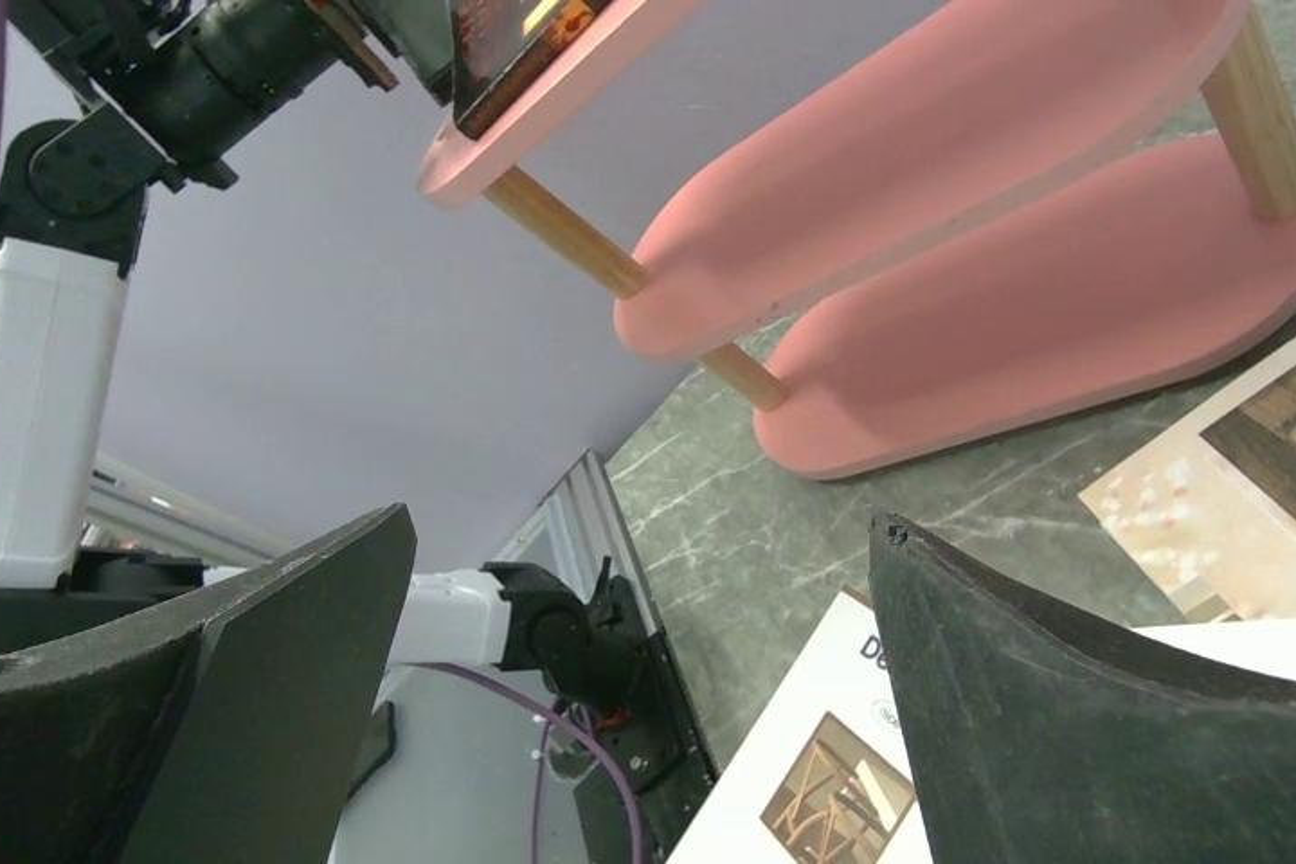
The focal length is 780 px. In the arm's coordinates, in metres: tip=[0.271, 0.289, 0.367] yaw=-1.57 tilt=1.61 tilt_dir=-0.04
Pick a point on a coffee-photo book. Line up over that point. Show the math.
Coffee-photo book: at (1257, 508)
Where the gripper would land: below the picture
Offset right in the picture ≈ 0.089 m
Offset up in the picture ≈ 0.122 m
Picture right, in the arm's axes = (cos(yaw), sin(yaw)) = (cos(-1.57), sin(-1.57)) = (0.001, -1.000)
Picture up, in the arm's axes = (-sin(yaw), cos(yaw)) = (1.000, 0.001)
Move = offset right × picture right + offset up × picture up = 0.089 × (0.001, -1.000) + 0.122 × (1.000, 0.001) = (0.122, -0.089) m
Goal = tip + move = (0.271, 0.289) + (0.122, -0.089) = (0.393, 0.200) m
Length of the move = √(0.122² + (-0.089)²) = 0.151 m
Lined up to begin with (within 0.02 m)? 0.151 ≥ 0.02, so no
